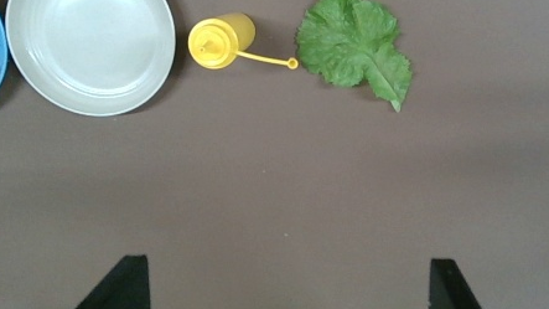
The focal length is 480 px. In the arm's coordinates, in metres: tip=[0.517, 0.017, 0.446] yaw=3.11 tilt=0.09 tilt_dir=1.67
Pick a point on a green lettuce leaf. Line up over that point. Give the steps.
Green lettuce leaf: at (348, 34)
Spot straight below the gripper: (308, 70)
Offset right in the image ≈ 0.050 m
Offset up in the image ≈ 0.046 m
Image right, in the arm's axes = (cos(yaw), sin(yaw)) = (cos(3.11), sin(3.11)) = (-1.000, 0.032)
Image up, in the arm's axes = (-sin(yaw), cos(yaw)) = (-0.032, -1.000)
Move = offset right × image right + offset up × image up = 0.050 × (-1.000, 0.032) + 0.046 × (-0.032, -1.000) = (-0.051, -0.044) m
Target = tip + move = (0.517, 0.017) + (-0.051, -0.044) = (0.466, -0.027) m
Length of the move = √((-0.051)² + (-0.044)²) = 0.067 m
Lined up before moving (within 0.02 m)? 0.067 ≥ 0.02, so no
